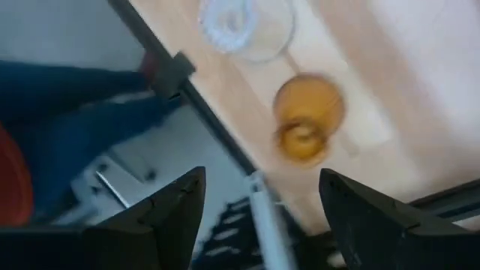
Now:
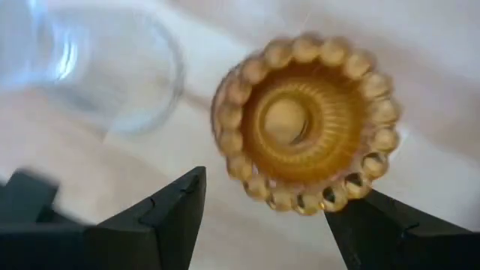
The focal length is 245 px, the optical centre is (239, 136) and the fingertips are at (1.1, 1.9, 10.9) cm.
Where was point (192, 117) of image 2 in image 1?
[282, 68]
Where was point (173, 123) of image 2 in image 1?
[271, 66]
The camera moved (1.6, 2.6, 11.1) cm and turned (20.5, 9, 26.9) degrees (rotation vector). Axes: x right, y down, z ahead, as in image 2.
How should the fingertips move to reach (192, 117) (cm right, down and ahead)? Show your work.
Match in image 1: (282, 68)
Lens distortion: small
Corrected for the turn = (282, 68) rotated by (-20.5, -9, -26.9) degrees = (229, 152)
Shift in x = 229 − 192 = 37 px
Pixels from centre = 229 − 239 = -10 px
Depth = (focal length × move right − pixels from centre × move ahead) / shift = (245 × 1.6 − (-10) × 11.1) / 37 = (392 − (-111)) / 37 = 503 / 37 = 13.6 cm
Right of the camera = (x − centre x) × depth / focal length = (192 − 239) × 13.6 / 245 = -2.6 cm
Down from the camera = (y − centre y) × depth / focal length = (117 − 136) × 13.6 / 245 = -1.1 cm
From the fingertips = (right, down, depth) − fingertips = (-2.6, -1.1, 13.6) − (1.1, 1.9, 10.9) = (-3.7, -3.0, 2.7) cm
Between the fingers? no
